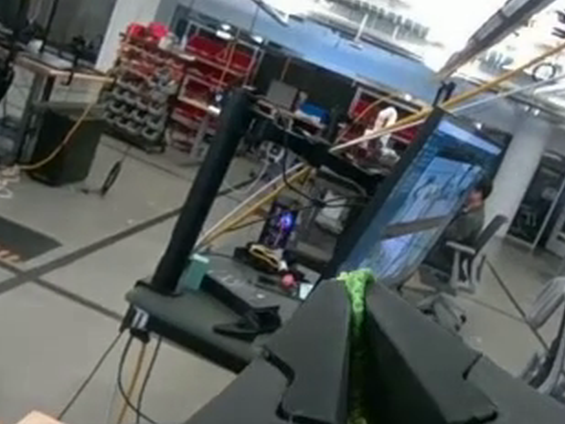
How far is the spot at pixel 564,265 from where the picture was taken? 508.2 cm
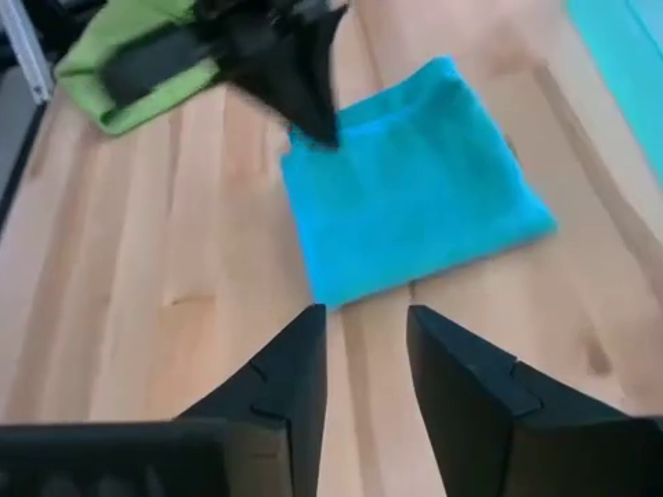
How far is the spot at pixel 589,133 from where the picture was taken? 28.7 cm
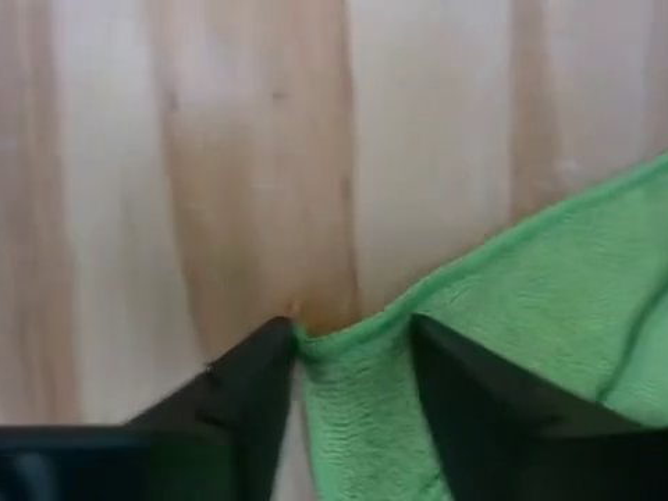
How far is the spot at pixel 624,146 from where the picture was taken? 9.9 cm
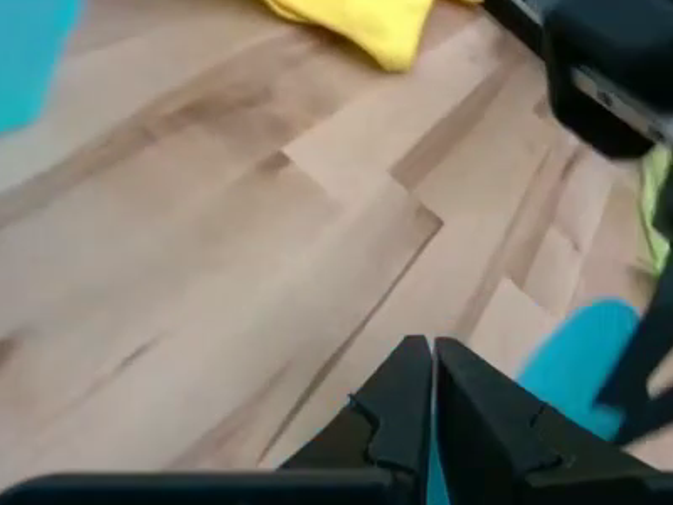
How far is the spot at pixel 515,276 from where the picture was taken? 29.4 cm
